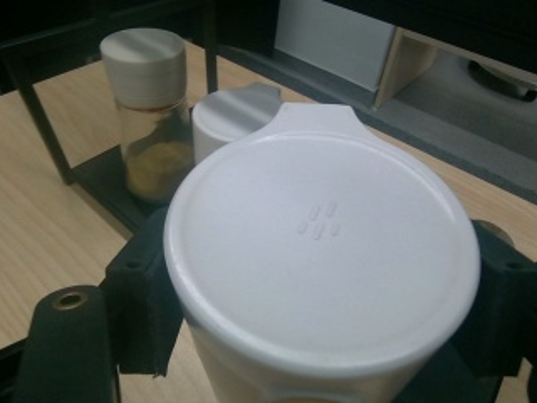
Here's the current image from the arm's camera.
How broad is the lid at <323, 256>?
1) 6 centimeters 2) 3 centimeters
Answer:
1
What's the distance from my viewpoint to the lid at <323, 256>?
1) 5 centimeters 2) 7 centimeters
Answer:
2
